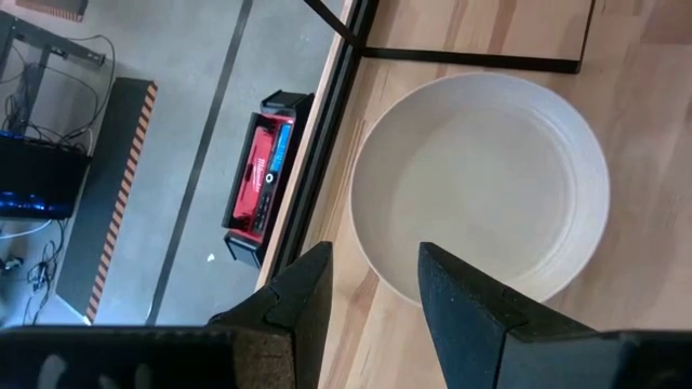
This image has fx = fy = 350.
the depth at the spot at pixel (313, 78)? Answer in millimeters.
It's 1493 mm away.
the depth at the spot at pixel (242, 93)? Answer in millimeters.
It's 1702 mm away.
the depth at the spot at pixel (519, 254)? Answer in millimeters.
It's 278 mm away.
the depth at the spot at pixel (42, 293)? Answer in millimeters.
It's 2384 mm away.
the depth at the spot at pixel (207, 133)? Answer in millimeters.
It's 1791 mm away.
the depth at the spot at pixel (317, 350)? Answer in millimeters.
It's 78 mm away.
